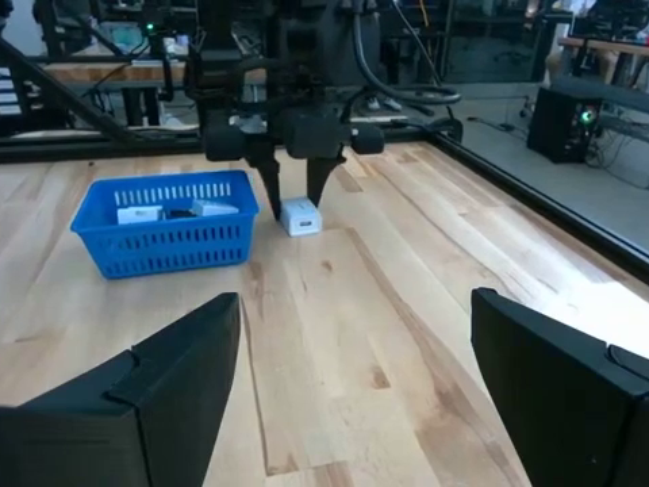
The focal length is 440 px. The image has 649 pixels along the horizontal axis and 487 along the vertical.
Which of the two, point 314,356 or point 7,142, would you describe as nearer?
point 314,356

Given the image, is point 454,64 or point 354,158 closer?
point 354,158

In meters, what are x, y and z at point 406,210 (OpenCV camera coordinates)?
(0.099, -0.040, 0.531)

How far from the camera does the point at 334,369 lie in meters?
0.306

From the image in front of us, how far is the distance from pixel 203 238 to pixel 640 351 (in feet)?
1.180

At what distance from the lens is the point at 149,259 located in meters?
0.388

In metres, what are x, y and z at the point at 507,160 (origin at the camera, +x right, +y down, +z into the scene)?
(1.330, -0.604, 3.182)

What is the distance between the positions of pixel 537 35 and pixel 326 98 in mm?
5238

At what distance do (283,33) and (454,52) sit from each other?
4887 millimetres

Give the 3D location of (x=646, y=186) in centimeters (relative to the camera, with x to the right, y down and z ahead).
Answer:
(208.8, -37.1, 281.9)

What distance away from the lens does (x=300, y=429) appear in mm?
264

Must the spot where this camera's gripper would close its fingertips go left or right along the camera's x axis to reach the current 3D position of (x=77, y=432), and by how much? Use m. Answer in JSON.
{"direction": "left", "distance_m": 0.037}

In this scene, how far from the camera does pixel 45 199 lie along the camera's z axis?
533 mm

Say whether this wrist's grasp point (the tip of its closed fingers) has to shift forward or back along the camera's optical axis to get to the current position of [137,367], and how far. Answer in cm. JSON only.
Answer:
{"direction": "back", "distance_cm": 4.1}

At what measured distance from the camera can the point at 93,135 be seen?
27.74 inches

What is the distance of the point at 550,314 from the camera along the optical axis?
36.4 centimetres

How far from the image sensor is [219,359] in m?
0.090

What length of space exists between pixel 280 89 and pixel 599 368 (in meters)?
0.381

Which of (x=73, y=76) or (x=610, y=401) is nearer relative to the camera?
(x=610, y=401)

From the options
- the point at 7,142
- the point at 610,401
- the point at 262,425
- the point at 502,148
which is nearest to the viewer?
the point at 610,401

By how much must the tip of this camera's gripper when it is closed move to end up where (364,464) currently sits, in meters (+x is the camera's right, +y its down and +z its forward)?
(0.012, 0.106, 0.137)

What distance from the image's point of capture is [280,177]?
61.8 centimetres

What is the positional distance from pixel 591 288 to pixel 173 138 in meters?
0.599

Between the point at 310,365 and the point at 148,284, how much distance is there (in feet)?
0.563

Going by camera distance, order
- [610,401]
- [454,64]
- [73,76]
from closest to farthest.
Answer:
[610,401] < [73,76] < [454,64]

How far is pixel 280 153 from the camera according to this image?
705 millimetres

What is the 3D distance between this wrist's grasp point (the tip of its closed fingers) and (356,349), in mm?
223
